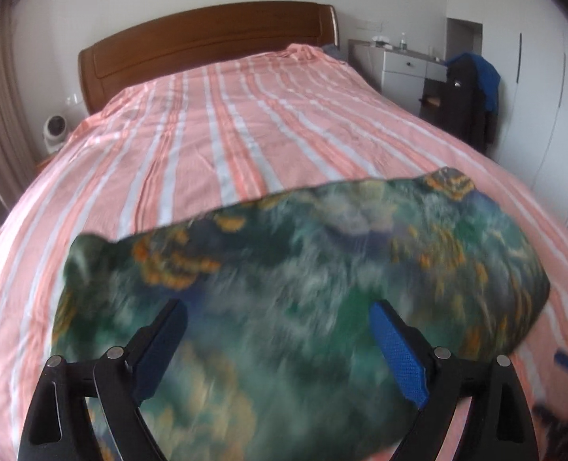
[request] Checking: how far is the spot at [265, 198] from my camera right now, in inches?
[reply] 10.2
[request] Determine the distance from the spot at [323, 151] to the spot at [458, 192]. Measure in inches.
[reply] 13.0
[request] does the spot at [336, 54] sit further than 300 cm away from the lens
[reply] no
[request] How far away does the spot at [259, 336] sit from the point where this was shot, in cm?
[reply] 15.3
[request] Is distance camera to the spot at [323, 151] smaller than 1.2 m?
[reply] yes
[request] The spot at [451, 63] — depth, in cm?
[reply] 114.0
